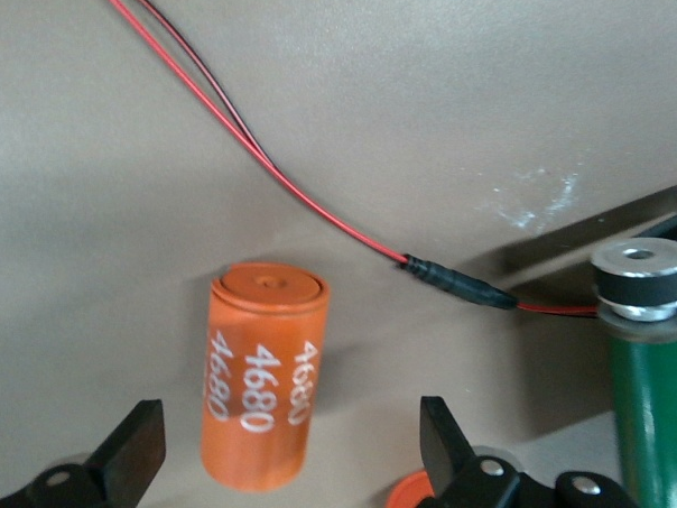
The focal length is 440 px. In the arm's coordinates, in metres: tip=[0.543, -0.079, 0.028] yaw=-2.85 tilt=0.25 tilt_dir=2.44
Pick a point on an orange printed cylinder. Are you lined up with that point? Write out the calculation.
Orange printed cylinder: at (260, 379)
Spot straight below the gripper: (294, 408)
Gap right in the picture ≈ -0.012 m
Gap up in the picture ≈ 0.016 m
Picture right, in the arm's axes = (cos(yaw), sin(yaw)) = (cos(-2.85), sin(-2.85)) = (-0.958, -0.287)
Picture up, in the arm's axes = (-sin(yaw), cos(yaw)) = (0.287, -0.958)
Move = gap right * picture right + gap up * picture up = -0.012 * (-0.958, -0.287) + 0.016 * (0.287, -0.958) = (0.016, -0.012) m
Target = tip + move = (0.543, -0.079) + (0.016, -0.012) = (0.559, -0.091) m
Distance to move = sqrt(0.016^2 + (-0.012)^2) = 0.02000 m
Lined up (within 0.02 m)? 0.02000 >= 0.02, so no
